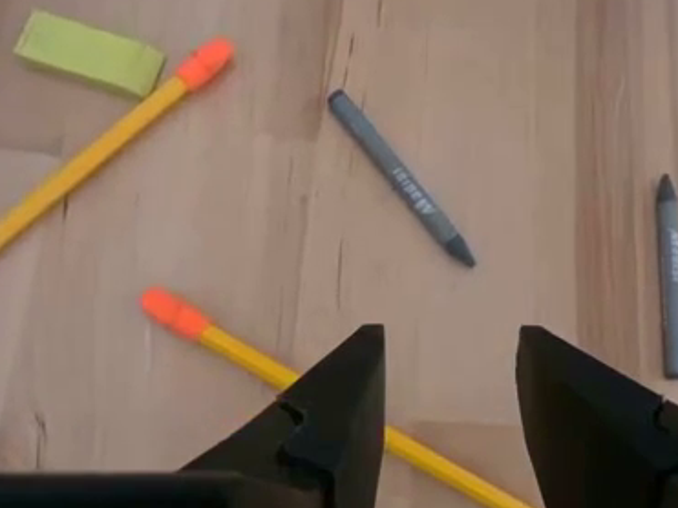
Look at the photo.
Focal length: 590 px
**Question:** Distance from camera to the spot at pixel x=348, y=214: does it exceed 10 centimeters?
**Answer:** yes

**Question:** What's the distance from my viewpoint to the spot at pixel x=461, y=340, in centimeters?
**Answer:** It's about 22.4 centimeters away.

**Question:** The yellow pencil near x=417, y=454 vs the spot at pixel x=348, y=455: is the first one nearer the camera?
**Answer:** no

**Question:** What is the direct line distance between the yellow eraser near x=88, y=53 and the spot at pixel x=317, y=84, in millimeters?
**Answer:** 86 millimeters or so.

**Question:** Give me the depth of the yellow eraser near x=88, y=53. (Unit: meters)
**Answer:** Its depth is about 0.232 meters.

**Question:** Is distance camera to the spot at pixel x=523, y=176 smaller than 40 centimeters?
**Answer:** yes

